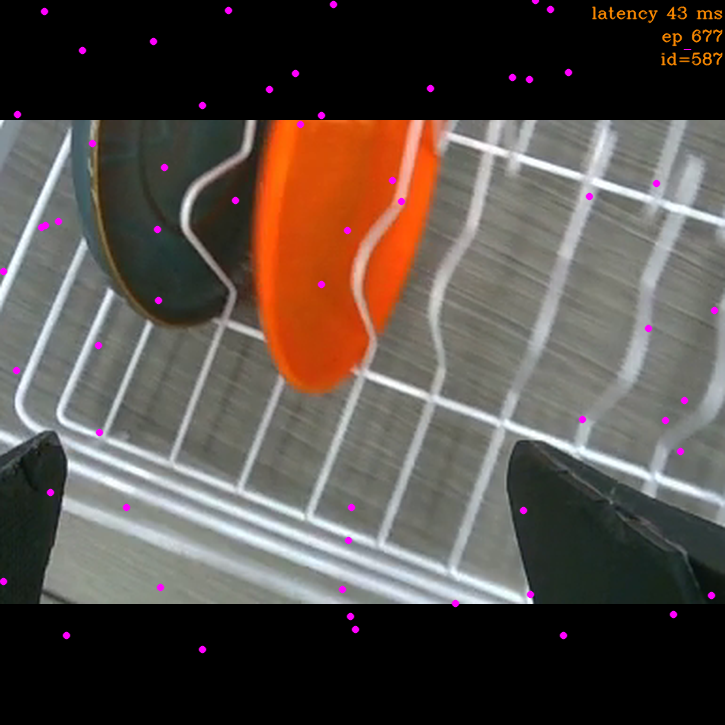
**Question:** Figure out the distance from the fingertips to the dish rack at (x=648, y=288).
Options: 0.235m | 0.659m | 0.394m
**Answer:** 0.235m

